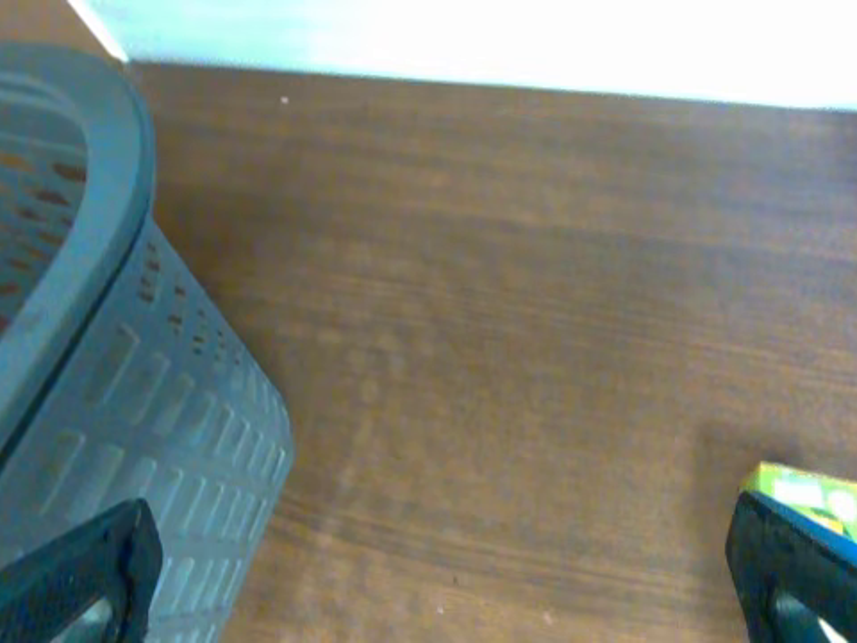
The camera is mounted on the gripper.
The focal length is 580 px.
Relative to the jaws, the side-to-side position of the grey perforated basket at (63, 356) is 3.9 inches to the left.
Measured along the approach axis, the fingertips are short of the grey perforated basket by 2.3 inches.
